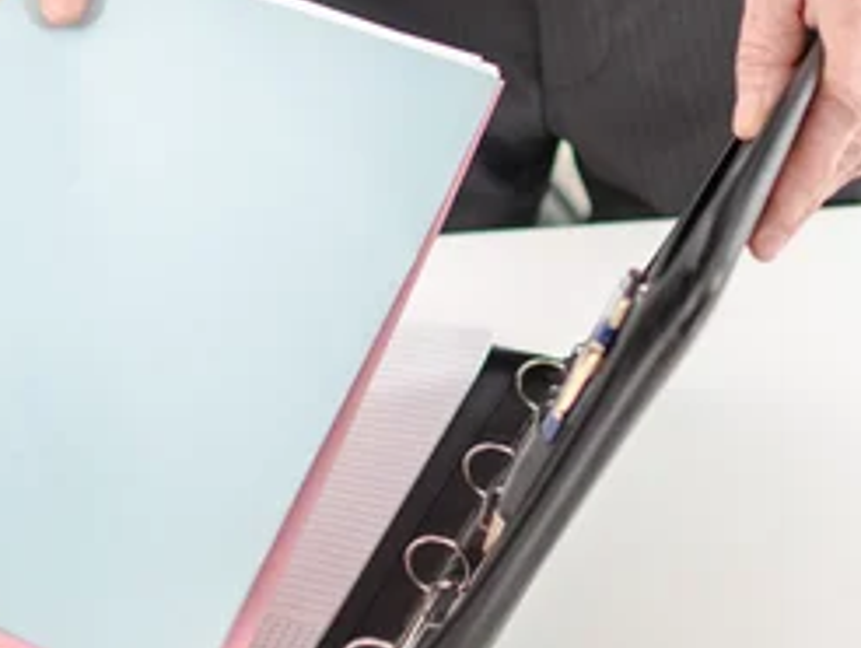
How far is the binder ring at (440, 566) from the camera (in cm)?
93.1
